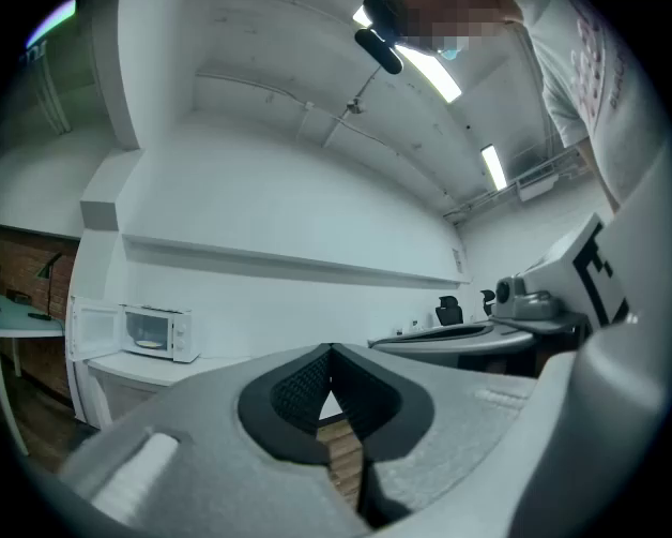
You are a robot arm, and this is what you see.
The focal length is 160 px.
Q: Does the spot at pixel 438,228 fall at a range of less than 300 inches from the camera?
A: yes
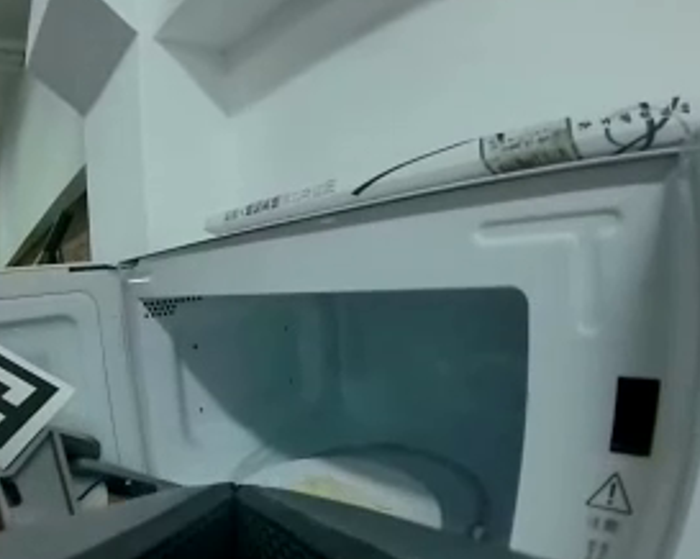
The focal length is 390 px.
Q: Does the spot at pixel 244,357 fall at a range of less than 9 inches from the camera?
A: no
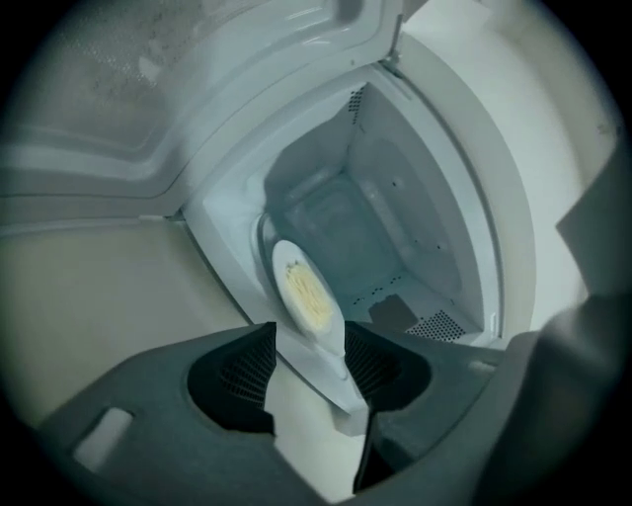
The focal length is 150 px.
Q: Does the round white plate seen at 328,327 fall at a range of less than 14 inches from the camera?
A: yes
